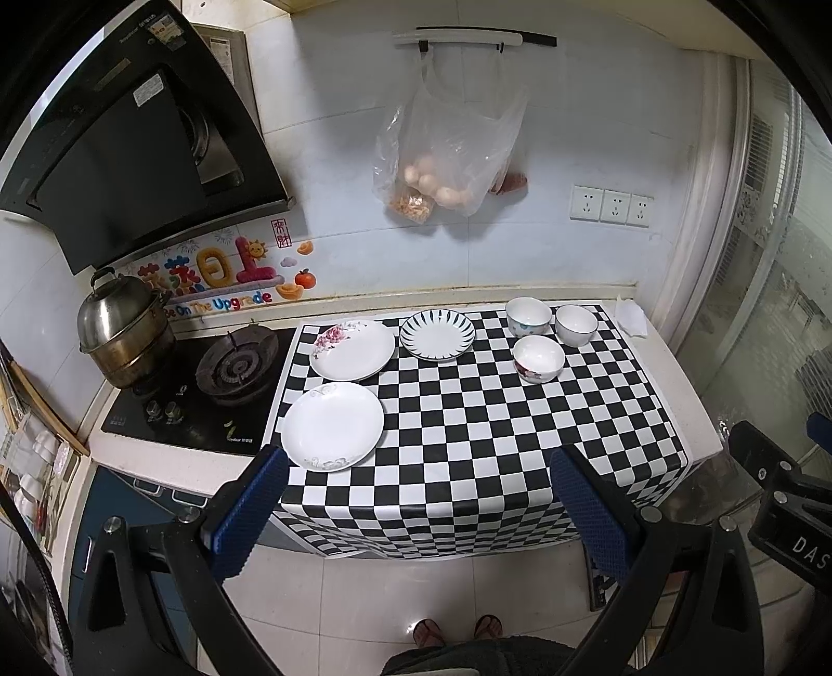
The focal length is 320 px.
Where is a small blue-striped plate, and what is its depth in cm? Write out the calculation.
Position in the image: (437, 334)
Edge pixels: (399, 335), (474, 335)
Apparent size = 474 - 399 = 75 px
Actual size ~ 18.0 cm
Distance from the camera = focal length * actual size / apparent size = 320 * 18.0 / 75 = 76.8 cm
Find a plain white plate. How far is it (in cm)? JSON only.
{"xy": [333, 427], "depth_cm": 60.1}
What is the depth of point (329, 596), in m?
0.919
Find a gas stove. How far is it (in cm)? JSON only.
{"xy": [229, 367], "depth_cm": 71.7}
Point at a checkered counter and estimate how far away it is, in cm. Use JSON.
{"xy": [468, 442], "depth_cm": 55.9}
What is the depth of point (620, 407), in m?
0.570
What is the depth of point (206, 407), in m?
0.646
